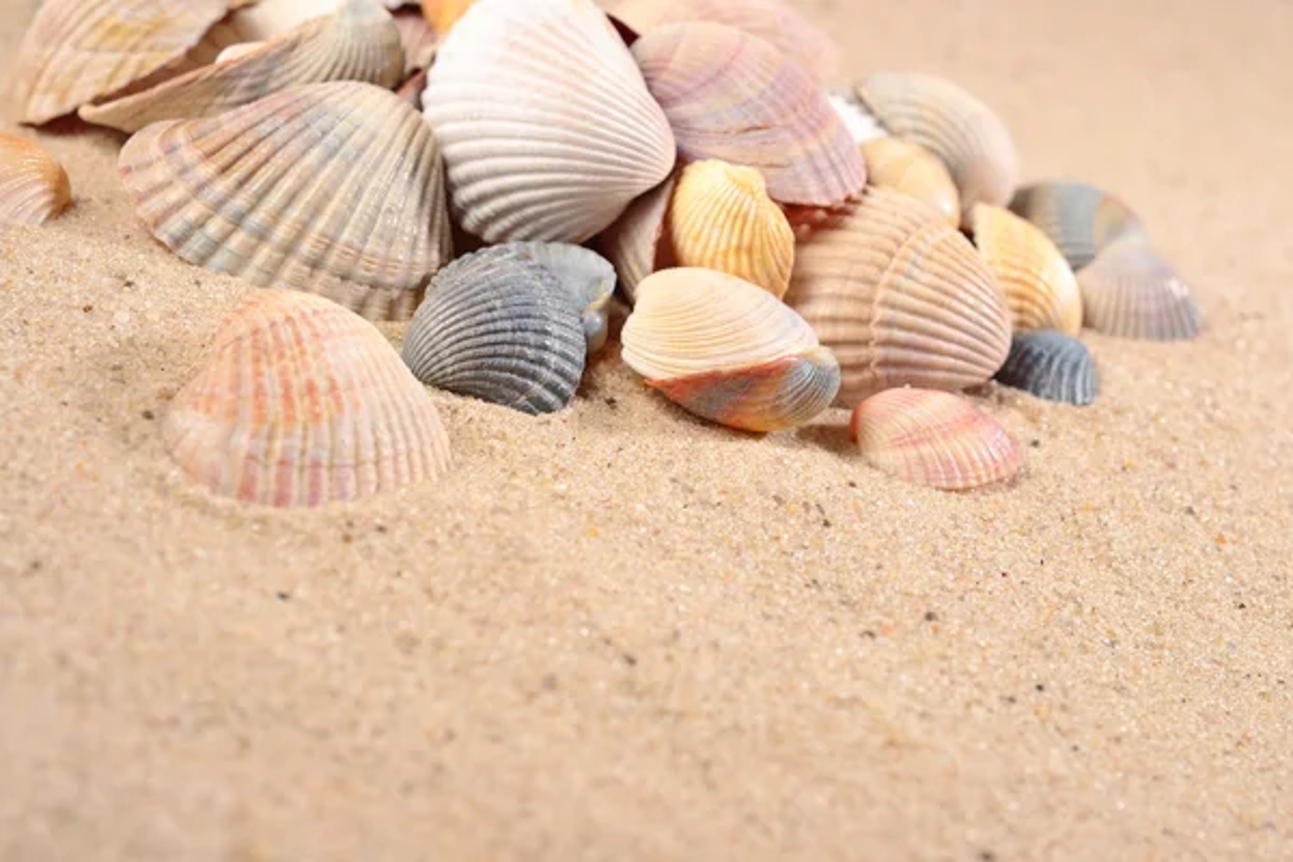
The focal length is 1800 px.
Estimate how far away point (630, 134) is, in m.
0.235
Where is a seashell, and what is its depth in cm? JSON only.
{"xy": [300, 195], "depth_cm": 23.2}
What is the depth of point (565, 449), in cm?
21.7
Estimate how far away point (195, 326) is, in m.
0.220
